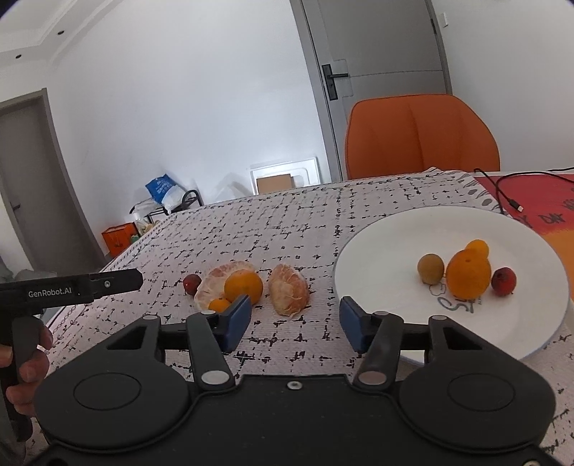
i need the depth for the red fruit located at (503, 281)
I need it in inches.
roughly 7 in

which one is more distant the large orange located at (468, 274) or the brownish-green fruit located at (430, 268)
the brownish-green fruit

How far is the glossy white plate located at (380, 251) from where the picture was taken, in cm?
roughly 25 cm

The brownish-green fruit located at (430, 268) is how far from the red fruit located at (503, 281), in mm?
roughly 69 mm

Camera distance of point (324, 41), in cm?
roughly 131 cm

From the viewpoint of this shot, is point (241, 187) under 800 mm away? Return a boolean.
false

